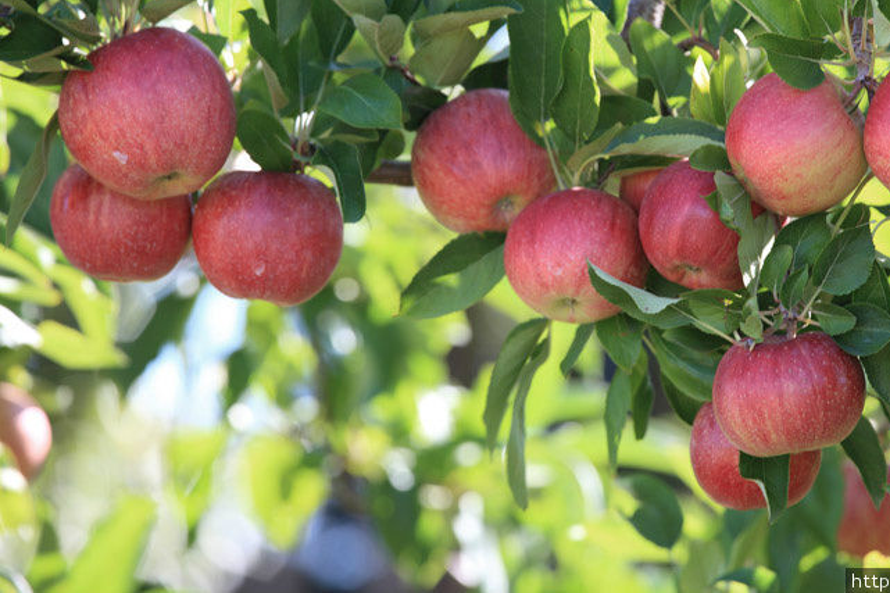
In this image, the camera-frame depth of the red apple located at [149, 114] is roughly 29.7 in.
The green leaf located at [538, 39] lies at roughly 30.8 in from the camera.
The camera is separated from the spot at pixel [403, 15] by 31.8 in.
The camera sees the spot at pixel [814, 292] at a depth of 27.9 in.
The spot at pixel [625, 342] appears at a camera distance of 30.3 in.
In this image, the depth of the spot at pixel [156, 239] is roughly 32.1 in.
